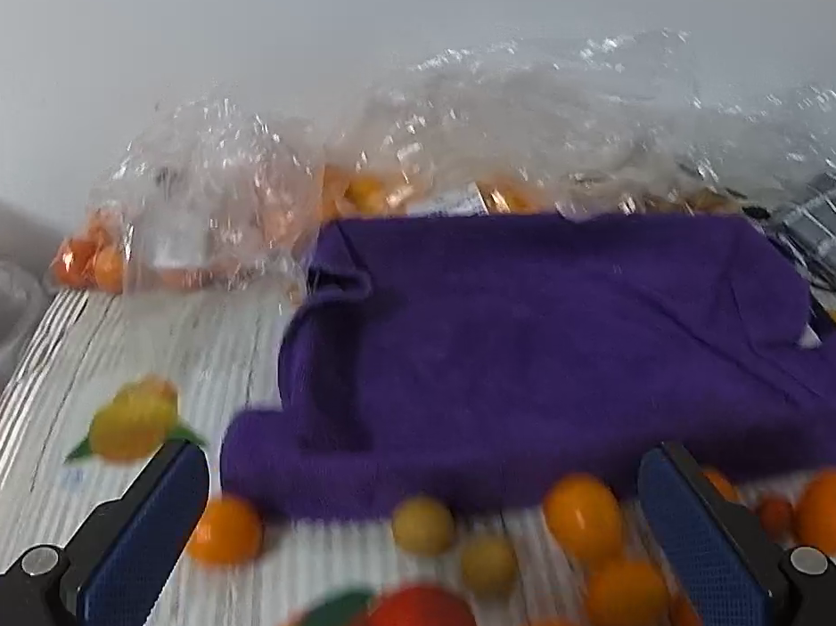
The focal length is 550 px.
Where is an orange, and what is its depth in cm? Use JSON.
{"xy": [583, 512], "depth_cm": 20.6}
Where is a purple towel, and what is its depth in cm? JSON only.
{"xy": [469, 363], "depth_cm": 31.0}
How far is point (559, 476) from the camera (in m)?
0.221
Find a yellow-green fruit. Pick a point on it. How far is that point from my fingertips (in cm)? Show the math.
Where the fingertips would meet: pixel (425, 435), depth: about 13.1 cm
Yellow-green fruit: pixel (424, 528), depth: about 21.0 cm
Ahead = object depth - fingertip depth = 21.0 - 13.1 = 7.9 cm
Right of the fingertips: about 0.0 cm
Down from the fingertips: about 6.2 cm
Distance = sqrt(ahead^2 + right^2 + down^2) = sqrt(7.9^2 + 0.0^2 + 6.2^2) = 10.0 cm
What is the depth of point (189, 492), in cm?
9.6
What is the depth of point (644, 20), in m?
0.413
